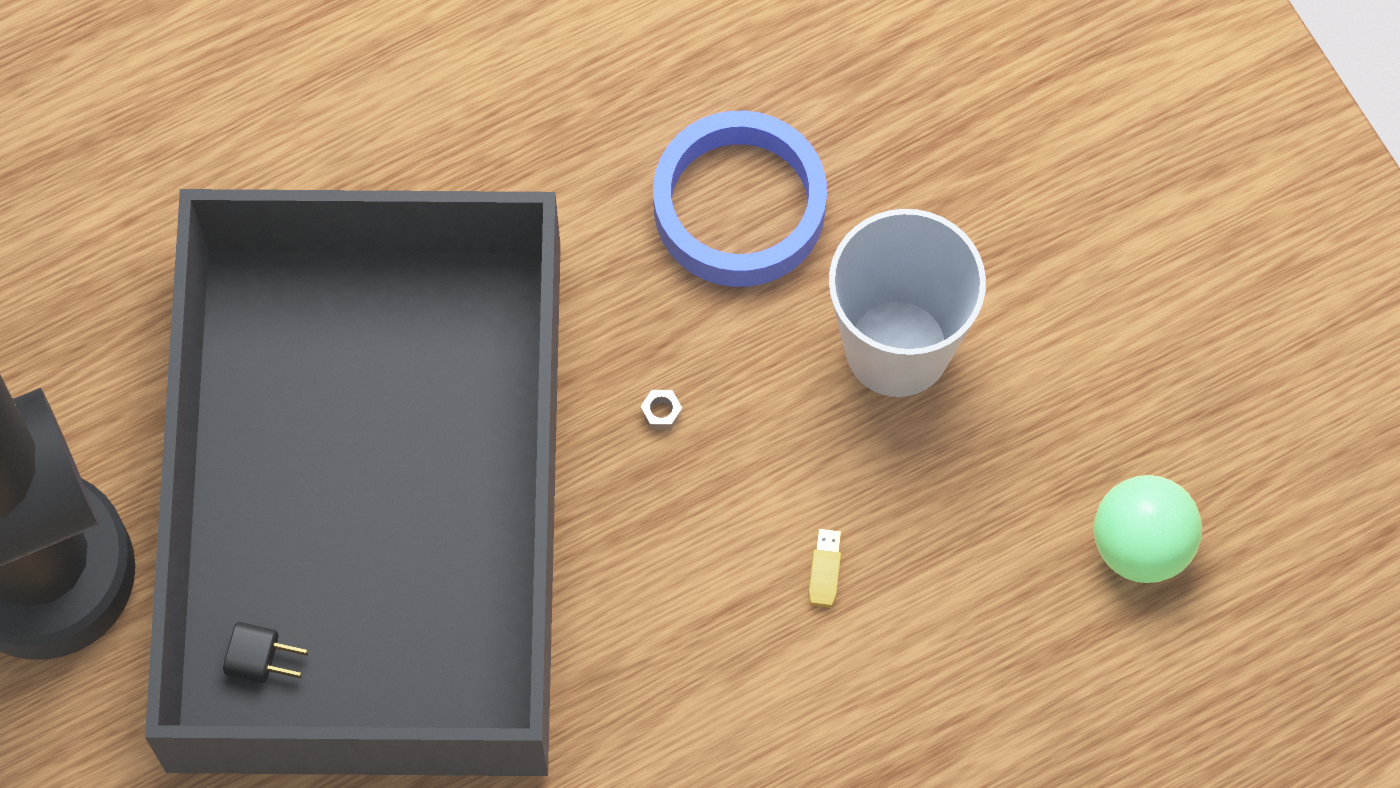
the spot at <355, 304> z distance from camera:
1.94 meters
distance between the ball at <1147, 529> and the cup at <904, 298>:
0.20 meters
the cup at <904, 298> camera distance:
1.93 meters
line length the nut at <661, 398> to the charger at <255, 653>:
0.26 meters
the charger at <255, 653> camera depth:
1.85 meters
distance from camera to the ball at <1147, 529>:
1.84 meters
